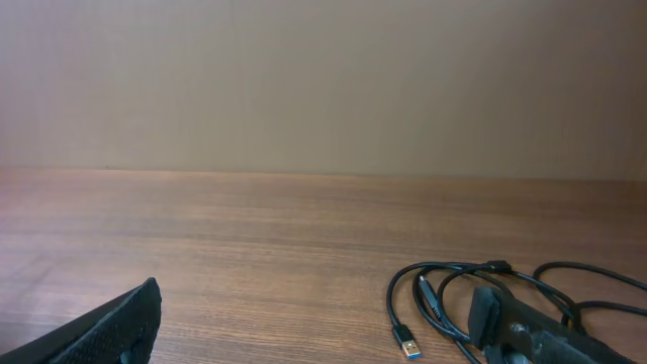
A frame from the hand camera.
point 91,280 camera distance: 37.9 centimeters
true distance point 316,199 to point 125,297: 46.6 centimeters
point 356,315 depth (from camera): 32.4 centimeters
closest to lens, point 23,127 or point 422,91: point 422,91
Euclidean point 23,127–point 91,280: 51.7 centimeters
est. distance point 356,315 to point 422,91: 39.6 centimeters
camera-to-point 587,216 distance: 47.6 centimeters
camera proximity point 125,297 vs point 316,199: point 125,297
